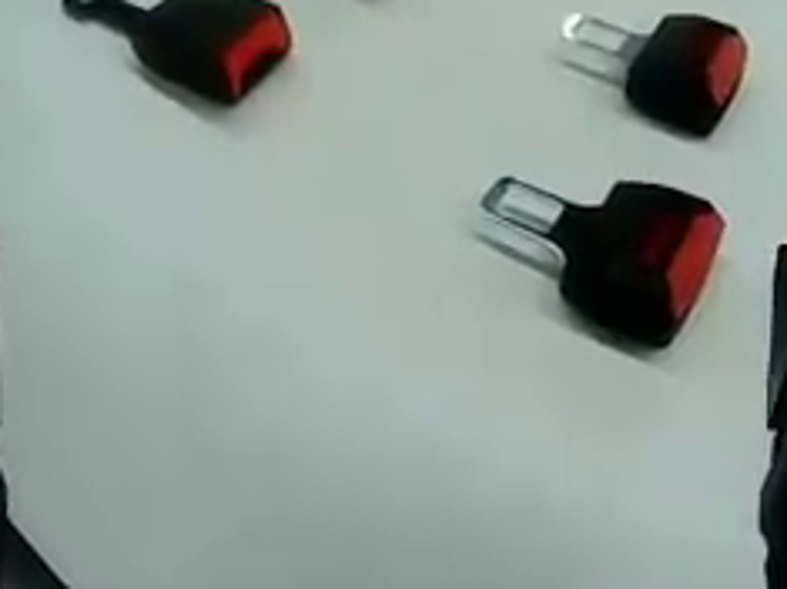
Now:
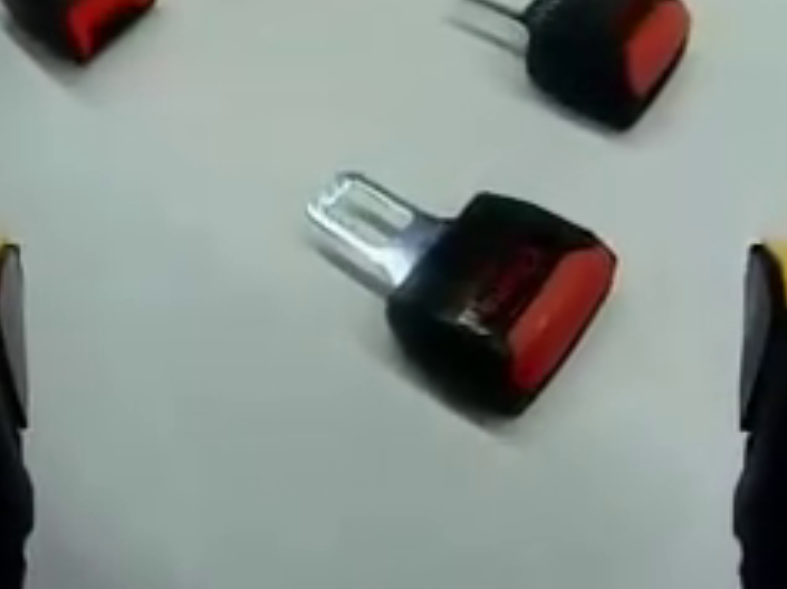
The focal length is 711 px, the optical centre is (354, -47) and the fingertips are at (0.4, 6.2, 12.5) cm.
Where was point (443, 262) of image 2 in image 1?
[601, 233]
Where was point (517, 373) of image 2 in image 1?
[673, 307]
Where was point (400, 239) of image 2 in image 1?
[556, 223]
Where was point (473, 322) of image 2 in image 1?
[634, 272]
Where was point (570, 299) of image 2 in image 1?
[699, 254]
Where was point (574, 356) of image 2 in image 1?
[699, 304]
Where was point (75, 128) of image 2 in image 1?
[234, 157]
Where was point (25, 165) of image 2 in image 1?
[190, 191]
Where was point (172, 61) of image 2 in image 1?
[315, 99]
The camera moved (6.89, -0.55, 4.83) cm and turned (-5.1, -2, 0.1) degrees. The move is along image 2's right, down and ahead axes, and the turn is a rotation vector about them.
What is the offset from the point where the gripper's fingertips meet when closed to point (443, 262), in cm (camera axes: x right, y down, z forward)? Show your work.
Same point in image 1: (601, 233)
Lens distortion: too large to triangulate
Estimated depth ≈ 17.0 cm
Right of the camera ≈ 2.3 cm
Down from the camera ≈ 8.0 cm
Offset = (right, down, depth) − fingertips = (2.3, 8.0, 17.0) − (0.4, 6.2, 12.5) = (1.9, 1.8, 4.5) cm
Would the fingertips close on that exact spot? no
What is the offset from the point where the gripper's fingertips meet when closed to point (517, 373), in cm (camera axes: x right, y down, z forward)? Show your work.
Same point in image 1: (673, 307)
Lens distortion: too large to triangulate
Estimated depth ≈ 14.6 cm
Right of the camera ≈ 3.9 cm
Down from the camera ≈ 10.1 cm
Offset = (right, down, depth) − fingertips = (3.9, 10.1, 14.6) − (0.4, 6.2, 12.5) = (3.5, 3.9, 2.1) cm
Would the fingertips close on that exact spot? no
